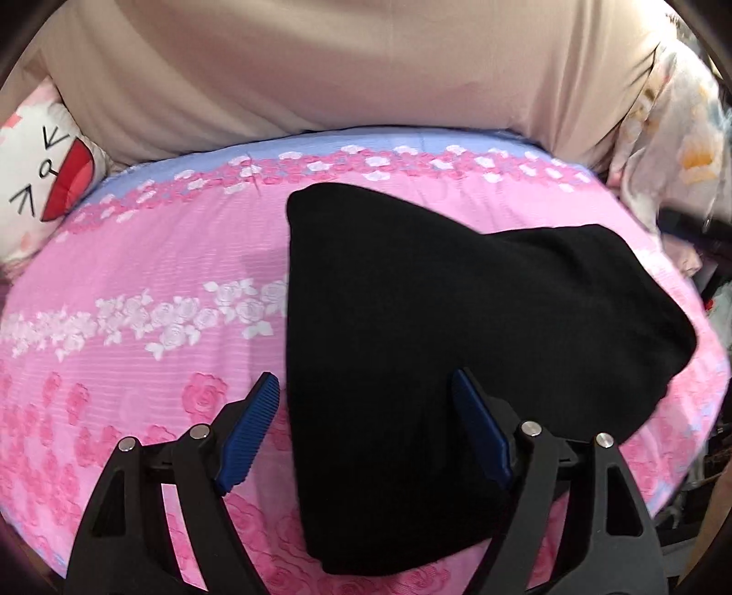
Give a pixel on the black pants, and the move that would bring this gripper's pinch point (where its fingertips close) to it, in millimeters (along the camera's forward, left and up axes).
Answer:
(458,330), offset (16, -51, 18)

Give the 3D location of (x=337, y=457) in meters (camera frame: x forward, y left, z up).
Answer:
(0.116, 0.012, -0.074)

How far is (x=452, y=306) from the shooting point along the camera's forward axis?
0.508ft

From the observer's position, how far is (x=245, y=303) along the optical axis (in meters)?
0.210

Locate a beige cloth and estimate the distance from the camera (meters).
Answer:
(320, 69), 0.328 meters

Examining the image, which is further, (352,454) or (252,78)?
(252,78)

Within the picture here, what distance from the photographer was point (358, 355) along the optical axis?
143mm

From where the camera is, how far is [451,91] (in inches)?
15.20

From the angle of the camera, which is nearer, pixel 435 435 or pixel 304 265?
pixel 435 435

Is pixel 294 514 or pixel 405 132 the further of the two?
pixel 405 132

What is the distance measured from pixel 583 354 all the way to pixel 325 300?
0.558ft

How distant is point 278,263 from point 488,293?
17.4cm

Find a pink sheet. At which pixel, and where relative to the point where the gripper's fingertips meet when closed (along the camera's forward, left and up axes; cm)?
(151, 256), offset (11.5, 23.5, 8.1)

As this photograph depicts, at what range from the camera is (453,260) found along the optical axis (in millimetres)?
173

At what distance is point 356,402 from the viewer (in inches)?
5.10

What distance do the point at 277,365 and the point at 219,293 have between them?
0.090m

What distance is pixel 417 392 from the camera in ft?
0.425

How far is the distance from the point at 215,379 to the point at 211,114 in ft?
1.586

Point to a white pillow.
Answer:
(41, 170)

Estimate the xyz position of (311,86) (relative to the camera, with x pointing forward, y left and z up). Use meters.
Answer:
(0.359, 0.086, 0.347)

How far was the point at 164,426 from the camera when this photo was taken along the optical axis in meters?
0.137
